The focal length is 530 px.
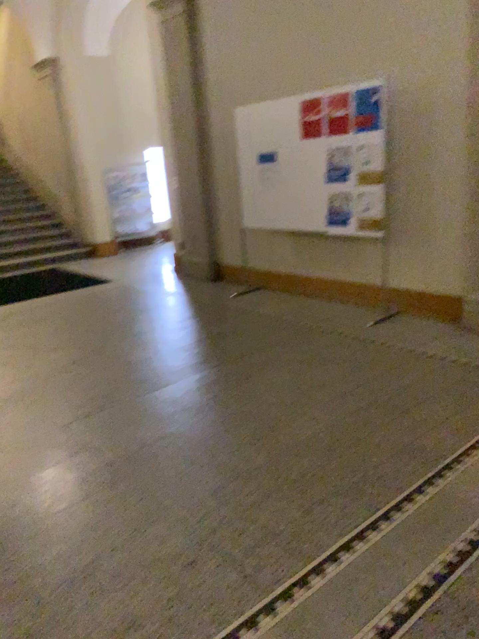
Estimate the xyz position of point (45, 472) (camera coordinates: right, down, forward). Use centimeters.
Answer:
(-97, 80, 266)

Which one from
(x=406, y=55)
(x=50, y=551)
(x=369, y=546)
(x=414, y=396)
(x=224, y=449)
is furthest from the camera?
(x=406, y=55)

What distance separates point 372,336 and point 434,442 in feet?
5.37

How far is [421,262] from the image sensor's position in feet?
14.6

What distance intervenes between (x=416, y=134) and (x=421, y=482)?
2.96 metres

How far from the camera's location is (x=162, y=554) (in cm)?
202

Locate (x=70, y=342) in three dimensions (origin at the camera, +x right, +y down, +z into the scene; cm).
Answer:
(-153, 27, 479)

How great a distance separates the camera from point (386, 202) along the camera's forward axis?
4527mm

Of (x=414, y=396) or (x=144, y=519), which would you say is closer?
(x=144, y=519)

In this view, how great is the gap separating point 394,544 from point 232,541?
0.61 metres

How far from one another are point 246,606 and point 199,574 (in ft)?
0.81

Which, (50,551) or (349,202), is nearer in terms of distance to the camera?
(50,551)

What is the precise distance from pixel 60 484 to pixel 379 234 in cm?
322

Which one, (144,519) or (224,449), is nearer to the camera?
(144,519)

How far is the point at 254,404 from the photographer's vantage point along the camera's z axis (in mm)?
3209

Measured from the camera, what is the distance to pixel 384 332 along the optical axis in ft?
14.1

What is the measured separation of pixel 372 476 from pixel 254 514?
0.58m

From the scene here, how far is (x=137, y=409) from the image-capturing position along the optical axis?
3.27 meters

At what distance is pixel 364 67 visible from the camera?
14.5ft

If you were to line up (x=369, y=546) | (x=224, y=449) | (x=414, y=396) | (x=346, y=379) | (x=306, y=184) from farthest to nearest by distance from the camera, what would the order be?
(x=306, y=184), (x=346, y=379), (x=414, y=396), (x=224, y=449), (x=369, y=546)

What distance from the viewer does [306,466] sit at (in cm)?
252

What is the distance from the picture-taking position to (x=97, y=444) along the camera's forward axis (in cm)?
288

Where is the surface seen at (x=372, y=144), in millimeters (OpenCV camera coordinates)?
(1072, -1348, 4250)
